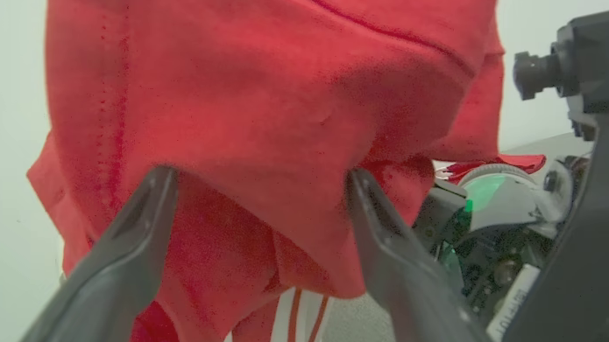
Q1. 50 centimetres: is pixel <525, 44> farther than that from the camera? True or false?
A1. true

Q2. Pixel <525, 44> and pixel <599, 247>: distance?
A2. roughly 115.4 centimetres

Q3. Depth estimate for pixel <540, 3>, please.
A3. 112.3 centimetres, roughly.

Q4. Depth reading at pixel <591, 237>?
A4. Close to 15.6 centimetres.

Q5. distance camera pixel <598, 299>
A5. 16.0 centimetres from the camera.

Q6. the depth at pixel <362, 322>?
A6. 57.9 centimetres.

